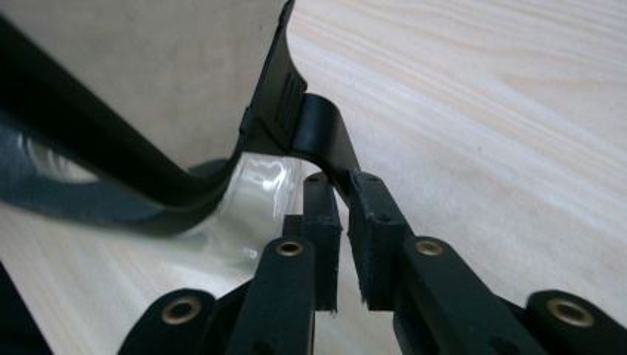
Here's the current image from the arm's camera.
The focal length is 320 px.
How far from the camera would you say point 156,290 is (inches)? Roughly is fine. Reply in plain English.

Roughly 6 in from the viewpoint.

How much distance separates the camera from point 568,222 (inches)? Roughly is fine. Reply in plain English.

Depth: 5 in.

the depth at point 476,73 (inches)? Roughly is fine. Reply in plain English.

It's about 7 in away.

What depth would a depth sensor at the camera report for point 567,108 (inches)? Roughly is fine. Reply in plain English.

Its depth is about 6 in.

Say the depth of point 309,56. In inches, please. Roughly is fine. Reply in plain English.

It's about 8 in away.

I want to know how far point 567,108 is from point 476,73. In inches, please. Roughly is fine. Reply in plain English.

About 2 in apart.

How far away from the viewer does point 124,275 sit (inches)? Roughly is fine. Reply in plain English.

It's 6 in away.

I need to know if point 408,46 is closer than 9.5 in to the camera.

yes

